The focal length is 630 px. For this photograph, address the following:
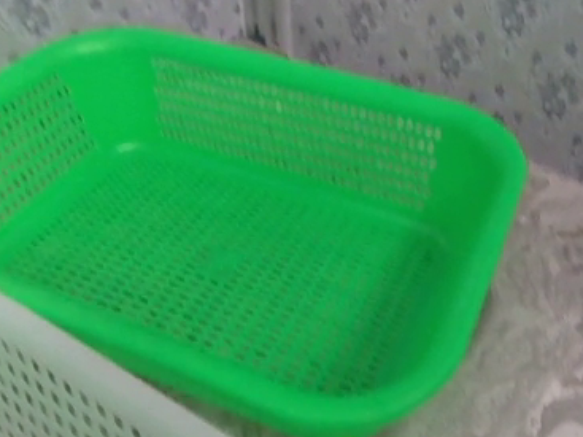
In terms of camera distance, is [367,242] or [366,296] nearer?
[366,296]

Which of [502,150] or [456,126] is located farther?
[456,126]

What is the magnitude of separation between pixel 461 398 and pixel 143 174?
316mm

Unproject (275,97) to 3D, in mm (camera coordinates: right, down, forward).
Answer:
(-11, -92, 488)

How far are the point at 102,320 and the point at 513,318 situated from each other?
265 mm

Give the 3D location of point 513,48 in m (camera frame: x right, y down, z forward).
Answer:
(0.208, -0.160, 0.570)

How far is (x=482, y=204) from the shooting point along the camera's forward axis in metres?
0.40

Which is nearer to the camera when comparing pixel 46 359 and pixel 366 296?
pixel 46 359

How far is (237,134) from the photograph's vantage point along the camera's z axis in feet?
1.72

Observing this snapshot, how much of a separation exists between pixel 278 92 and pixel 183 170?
11.1cm

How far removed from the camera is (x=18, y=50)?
574 mm

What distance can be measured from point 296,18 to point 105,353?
1.761 feet

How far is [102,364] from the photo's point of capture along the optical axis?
27.6 centimetres

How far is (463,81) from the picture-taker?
24.81 inches

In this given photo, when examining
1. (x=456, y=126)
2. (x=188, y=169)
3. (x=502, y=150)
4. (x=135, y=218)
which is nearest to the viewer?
(x=502, y=150)

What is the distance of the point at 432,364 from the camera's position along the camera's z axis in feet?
0.92

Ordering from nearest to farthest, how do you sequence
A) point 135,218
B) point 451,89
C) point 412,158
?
point 412,158
point 135,218
point 451,89

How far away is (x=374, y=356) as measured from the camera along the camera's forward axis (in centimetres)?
39.1

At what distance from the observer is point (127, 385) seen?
0.27m

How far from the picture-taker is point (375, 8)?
2.164 feet

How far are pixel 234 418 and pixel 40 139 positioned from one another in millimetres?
272

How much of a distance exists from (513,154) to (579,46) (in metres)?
0.21

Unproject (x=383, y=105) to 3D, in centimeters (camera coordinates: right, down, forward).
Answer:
(6.7, -8.1, 44.7)
